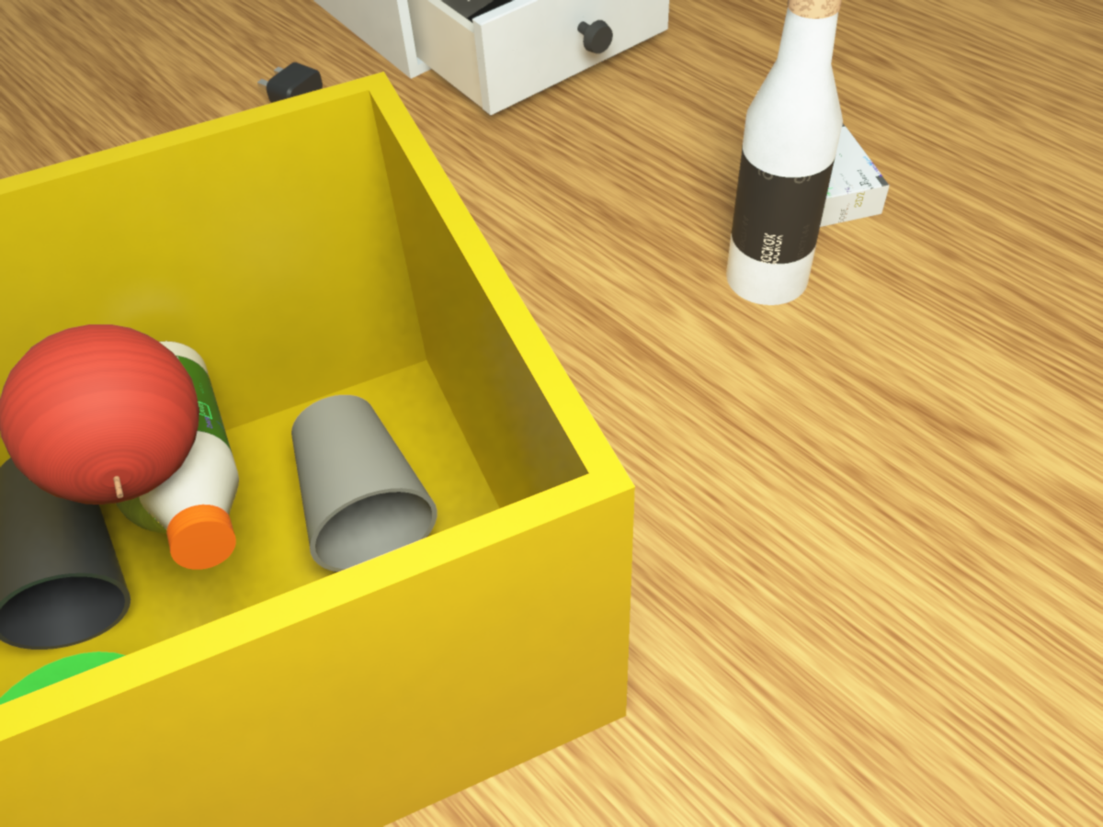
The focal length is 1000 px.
the cup at pixel (51, 552) ↔ the bottle at pixel (787, 161) distance - 485 millimetres
point-to-point distance the plug at pixel (291, 82)–point (173, 424) - 531 millimetres
shallower of the plug at pixel (291, 82) and point (223, 378) - Point (223, 378)
point (765, 230) range from camera - 671 millimetres
